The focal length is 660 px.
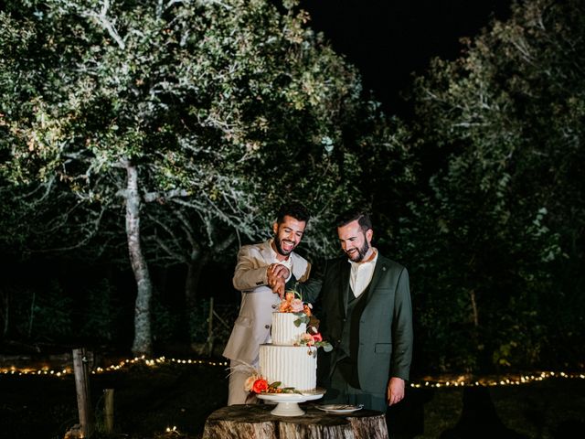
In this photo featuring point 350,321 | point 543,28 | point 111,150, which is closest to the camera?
point 350,321

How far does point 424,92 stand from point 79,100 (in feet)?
44.7

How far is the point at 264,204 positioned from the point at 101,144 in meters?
3.13

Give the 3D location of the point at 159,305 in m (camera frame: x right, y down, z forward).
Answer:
(-3.31, 2.15, 16.52)

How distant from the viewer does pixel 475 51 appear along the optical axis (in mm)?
20500

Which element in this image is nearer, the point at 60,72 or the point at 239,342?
the point at 239,342

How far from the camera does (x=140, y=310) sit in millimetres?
13742

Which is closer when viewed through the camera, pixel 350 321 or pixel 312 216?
pixel 350 321

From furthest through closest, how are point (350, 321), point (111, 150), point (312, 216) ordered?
point (312, 216), point (111, 150), point (350, 321)

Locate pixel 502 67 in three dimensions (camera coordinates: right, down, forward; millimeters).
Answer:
(6434, -4668, 20328)

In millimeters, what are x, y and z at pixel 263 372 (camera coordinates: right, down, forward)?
(-178, 947, 4098)

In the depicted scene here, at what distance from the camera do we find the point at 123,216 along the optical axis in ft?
51.2

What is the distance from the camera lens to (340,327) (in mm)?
4766

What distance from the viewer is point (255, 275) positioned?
4711 mm

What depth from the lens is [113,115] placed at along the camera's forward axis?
11398 mm

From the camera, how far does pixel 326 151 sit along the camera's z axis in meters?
14.6

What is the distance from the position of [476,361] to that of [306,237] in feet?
13.4

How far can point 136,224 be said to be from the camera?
44.8 feet

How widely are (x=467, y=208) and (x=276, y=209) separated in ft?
11.3

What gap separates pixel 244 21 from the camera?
39.7ft

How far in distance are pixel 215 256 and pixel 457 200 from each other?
925 centimetres

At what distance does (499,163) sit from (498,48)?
3.86m
